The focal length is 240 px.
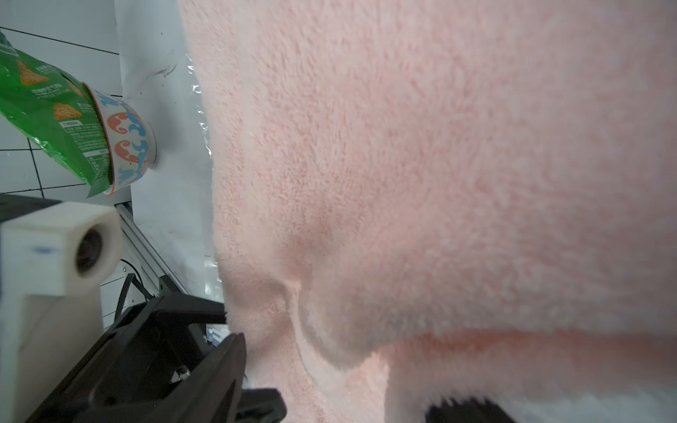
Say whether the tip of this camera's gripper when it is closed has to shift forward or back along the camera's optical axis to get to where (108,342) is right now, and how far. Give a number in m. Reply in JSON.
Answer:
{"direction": "forward", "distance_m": 0.033}

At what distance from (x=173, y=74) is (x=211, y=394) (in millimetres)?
290

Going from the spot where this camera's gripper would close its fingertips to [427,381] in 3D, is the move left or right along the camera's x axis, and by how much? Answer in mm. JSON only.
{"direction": "right", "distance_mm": 27}

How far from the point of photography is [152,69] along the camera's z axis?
276mm

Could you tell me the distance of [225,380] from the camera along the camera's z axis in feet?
0.257

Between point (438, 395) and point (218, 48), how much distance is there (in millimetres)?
130

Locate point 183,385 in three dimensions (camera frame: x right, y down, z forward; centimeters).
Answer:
(-4.2, 4.6, 6.7)

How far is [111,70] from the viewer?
0.362 meters

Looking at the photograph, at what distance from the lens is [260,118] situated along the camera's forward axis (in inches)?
3.43

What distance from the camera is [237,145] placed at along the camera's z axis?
0.101 m

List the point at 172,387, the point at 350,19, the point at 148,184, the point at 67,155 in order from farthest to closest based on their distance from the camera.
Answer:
the point at 148,184 > the point at 67,155 > the point at 172,387 > the point at 350,19

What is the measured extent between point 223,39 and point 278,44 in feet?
0.098

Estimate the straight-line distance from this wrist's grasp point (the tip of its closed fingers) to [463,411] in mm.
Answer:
48

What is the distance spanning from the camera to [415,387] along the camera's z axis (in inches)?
2.73

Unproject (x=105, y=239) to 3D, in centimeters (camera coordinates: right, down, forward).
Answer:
(-10.8, 1.3, 11.3)

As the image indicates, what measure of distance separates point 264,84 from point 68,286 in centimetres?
11.0

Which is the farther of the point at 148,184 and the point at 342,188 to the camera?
the point at 148,184

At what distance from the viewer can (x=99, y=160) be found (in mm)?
240

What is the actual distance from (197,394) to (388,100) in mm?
89

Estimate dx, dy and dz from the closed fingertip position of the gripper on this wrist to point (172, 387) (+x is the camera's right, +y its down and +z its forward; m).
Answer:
(-0.100, 0.052, 0.052)

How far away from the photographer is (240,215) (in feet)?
0.372

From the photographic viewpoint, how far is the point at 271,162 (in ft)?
0.293

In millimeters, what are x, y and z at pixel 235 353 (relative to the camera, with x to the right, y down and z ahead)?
(-35, 48, 86)

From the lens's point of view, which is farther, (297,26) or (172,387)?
(172,387)

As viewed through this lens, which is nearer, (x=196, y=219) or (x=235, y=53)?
(x=235, y=53)

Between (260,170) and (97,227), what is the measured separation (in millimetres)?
82

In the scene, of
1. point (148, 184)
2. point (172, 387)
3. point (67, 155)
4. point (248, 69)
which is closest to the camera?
point (248, 69)
